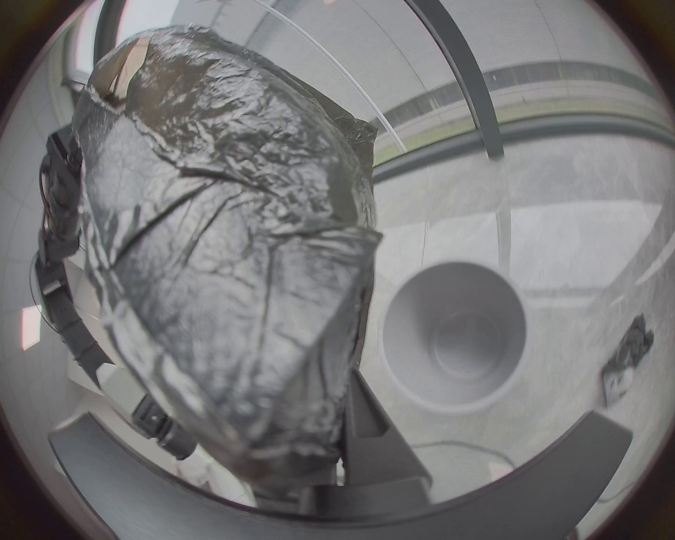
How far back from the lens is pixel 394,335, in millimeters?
It's about 307 mm away.

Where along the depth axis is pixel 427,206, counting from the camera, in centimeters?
Around 62.7 cm.

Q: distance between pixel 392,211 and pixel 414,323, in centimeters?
It's about 54.4 cm.

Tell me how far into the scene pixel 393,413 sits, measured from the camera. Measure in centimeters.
It's about 40.3 cm away.

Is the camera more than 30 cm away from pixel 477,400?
No

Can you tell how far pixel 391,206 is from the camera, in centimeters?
It's roughly 77.0 cm from the lens.

